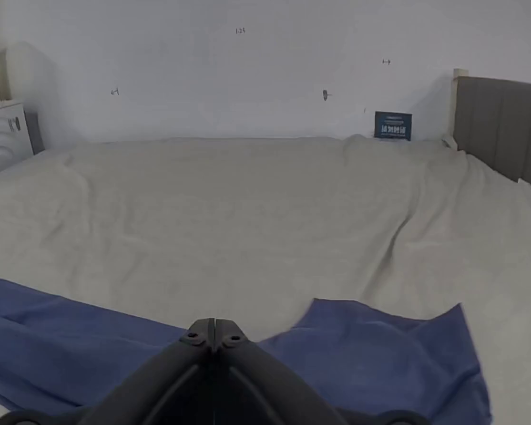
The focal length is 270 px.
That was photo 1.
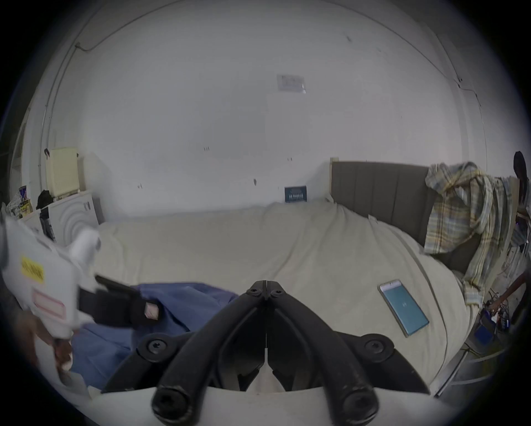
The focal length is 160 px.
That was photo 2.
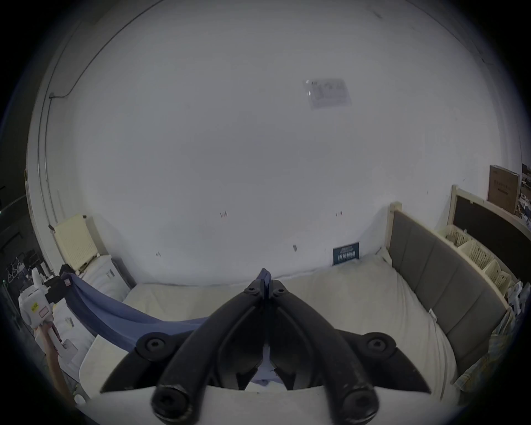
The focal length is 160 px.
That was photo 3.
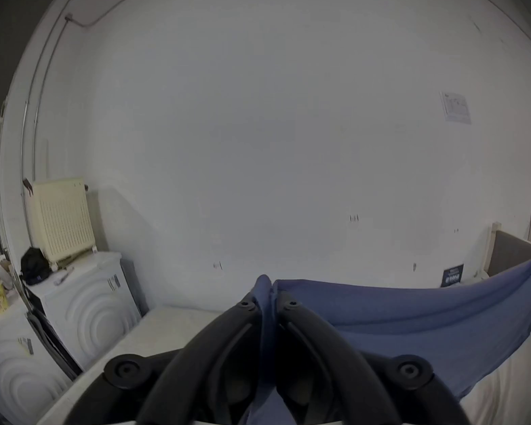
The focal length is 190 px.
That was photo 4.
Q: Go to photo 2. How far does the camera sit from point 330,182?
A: approximately 44.6 in
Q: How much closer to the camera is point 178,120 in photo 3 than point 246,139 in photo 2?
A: 15.8 in
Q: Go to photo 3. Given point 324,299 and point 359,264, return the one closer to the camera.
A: point 324,299
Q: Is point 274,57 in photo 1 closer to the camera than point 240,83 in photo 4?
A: no
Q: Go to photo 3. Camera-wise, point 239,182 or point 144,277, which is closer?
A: point 239,182
